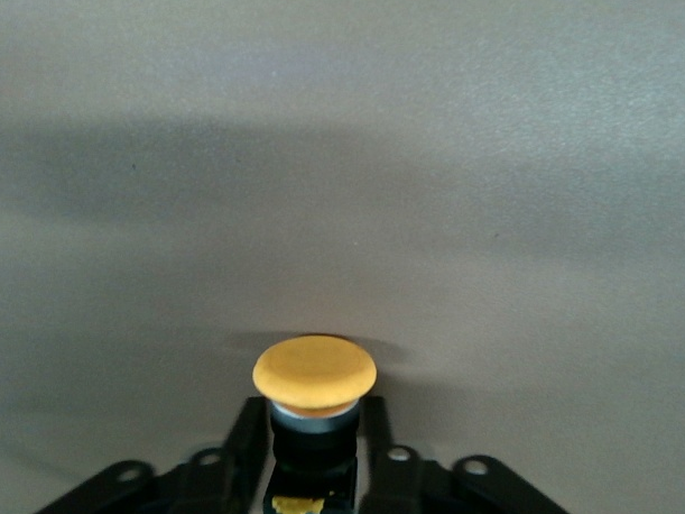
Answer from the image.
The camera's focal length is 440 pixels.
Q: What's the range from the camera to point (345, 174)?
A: 5.5 inches
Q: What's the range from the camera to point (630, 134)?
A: 5.1 inches
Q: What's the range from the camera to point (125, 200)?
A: 5.8 inches
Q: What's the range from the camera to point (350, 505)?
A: 5.3 inches
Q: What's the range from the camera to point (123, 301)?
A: 6.2 inches
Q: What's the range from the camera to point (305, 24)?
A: 5.1 inches
